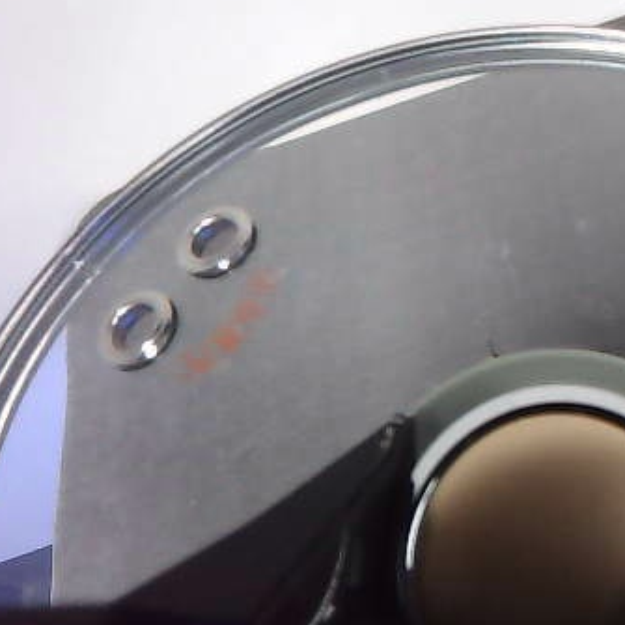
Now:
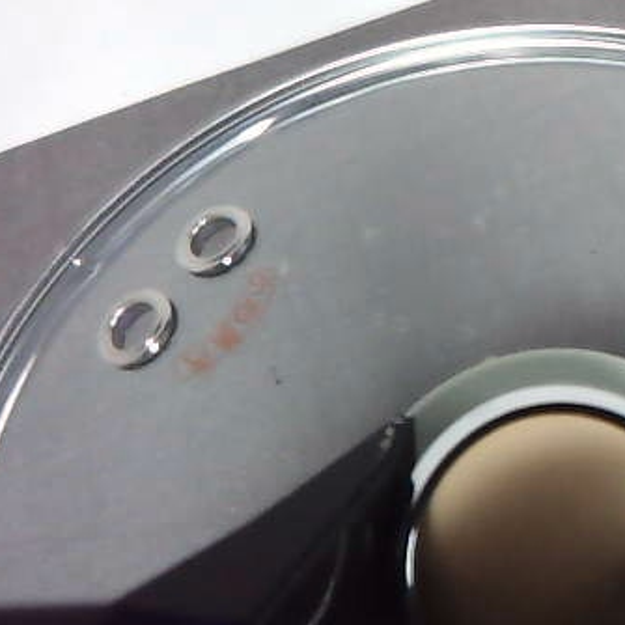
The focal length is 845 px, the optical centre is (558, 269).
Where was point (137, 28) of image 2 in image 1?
[393, 28]
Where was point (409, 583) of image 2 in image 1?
moved
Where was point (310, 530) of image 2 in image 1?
on the gripper
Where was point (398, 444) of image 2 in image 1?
on the gripper
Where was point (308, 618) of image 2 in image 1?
on the gripper
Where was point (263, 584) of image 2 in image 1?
on the gripper
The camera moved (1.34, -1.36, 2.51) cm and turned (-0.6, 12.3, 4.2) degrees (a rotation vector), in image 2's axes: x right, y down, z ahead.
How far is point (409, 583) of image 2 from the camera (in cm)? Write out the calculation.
Match in image 1: it moved, so can't triangulate
Depth ≈ 10.2 cm
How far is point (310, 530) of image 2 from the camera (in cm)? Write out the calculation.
Match in image 1: it moves with the camera, so can't triangulate
Depth ≈ 9.4 cm
